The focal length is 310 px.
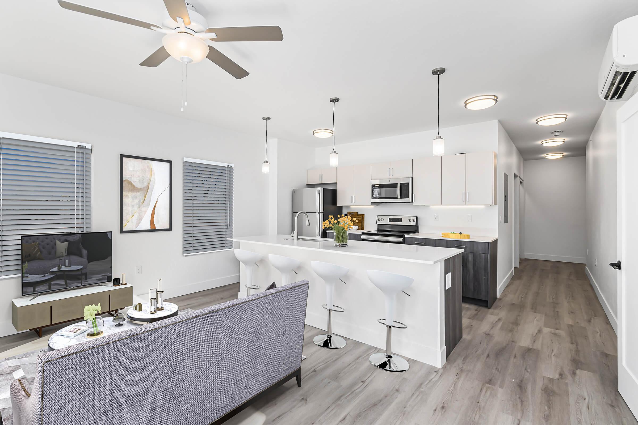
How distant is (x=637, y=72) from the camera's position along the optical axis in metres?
2.10

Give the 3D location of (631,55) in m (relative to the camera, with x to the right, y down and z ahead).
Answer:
(1.97, -0.99, 1.95)

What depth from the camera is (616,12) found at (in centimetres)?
207

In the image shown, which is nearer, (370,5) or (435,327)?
(370,5)

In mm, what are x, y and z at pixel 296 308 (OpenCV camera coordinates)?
(-158, 676, 2172)

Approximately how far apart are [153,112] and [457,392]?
4780 mm

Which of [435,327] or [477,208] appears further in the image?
[477,208]

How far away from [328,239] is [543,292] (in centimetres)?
363

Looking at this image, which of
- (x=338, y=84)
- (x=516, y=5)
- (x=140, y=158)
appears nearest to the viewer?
(x=516, y=5)

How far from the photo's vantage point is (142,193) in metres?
4.24

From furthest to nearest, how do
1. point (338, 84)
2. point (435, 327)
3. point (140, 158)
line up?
point (140, 158) > point (338, 84) > point (435, 327)

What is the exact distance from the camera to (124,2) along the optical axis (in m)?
2.04

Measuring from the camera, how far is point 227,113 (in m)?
4.42

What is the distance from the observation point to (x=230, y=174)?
5316mm

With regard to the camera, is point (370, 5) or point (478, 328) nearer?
point (370, 5)

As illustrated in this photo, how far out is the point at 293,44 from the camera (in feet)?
8.25

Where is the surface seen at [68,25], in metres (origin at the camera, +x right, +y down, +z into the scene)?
(-1.84, -1.38, 2.29)

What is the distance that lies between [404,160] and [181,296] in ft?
13.5

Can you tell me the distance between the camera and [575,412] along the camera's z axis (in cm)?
205

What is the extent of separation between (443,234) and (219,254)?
3610 millimetres

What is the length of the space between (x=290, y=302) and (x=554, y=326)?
3282 mm

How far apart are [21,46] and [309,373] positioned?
3.63 meters

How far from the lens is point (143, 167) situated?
167 inches
